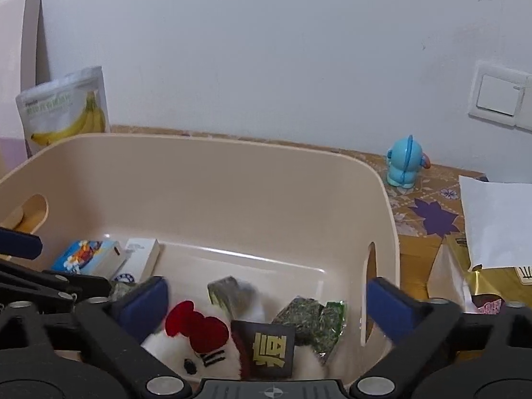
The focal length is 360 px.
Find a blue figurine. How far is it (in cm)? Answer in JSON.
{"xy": [407, 157], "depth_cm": 42.4}
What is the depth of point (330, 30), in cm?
45.8
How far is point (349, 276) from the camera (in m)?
0.285
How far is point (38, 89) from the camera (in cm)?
35.7
